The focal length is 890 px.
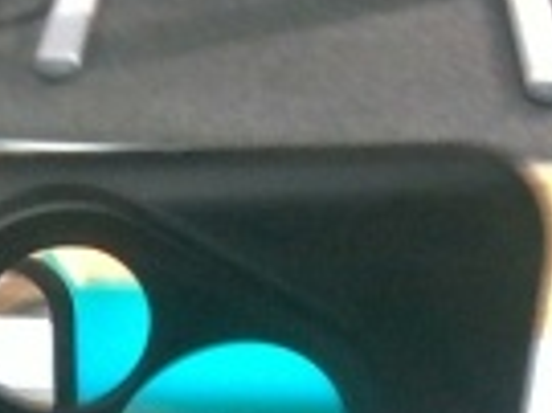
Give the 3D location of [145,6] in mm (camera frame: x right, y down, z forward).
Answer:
(-224, -337, 1514)

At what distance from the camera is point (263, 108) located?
135.8 cm

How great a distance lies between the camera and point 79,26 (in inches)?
55.43

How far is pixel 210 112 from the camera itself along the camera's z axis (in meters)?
1.345

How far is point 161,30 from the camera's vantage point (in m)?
1.470

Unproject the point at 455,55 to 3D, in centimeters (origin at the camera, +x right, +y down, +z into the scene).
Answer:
(28.0, -23.7, 147.1)

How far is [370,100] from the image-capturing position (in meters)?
1.387

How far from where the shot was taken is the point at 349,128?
1339 millimetres

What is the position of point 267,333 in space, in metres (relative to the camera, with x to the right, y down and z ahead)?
(-0.001, 0.013, 0.094)

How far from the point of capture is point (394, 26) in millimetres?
1512

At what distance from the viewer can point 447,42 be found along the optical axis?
1.492 m

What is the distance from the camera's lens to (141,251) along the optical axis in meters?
0.090
